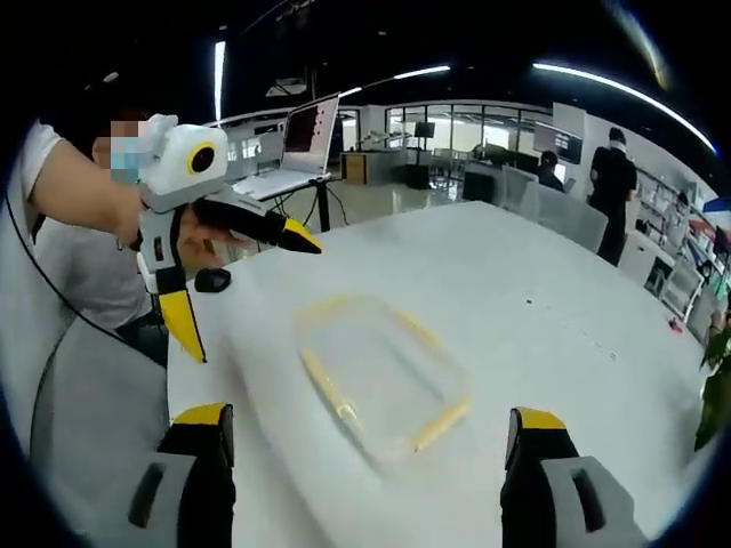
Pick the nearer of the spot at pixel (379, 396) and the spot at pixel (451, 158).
the spot at pixel (379, 396)
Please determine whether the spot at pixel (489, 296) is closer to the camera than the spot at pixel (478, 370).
no
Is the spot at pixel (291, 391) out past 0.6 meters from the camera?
no
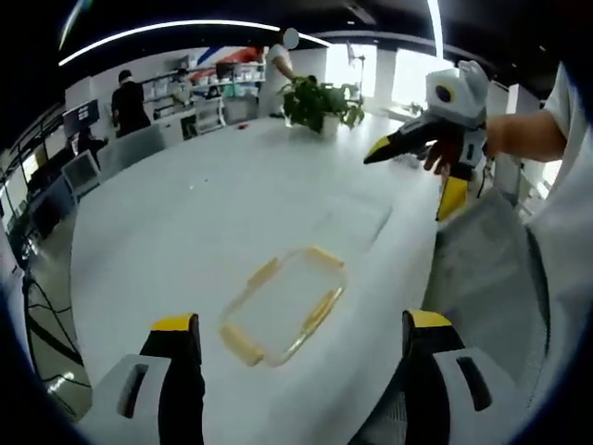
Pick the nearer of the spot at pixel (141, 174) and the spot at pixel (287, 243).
the spot at pixel (287, 243)
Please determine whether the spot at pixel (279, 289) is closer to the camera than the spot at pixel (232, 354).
no
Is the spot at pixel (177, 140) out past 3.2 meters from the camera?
no
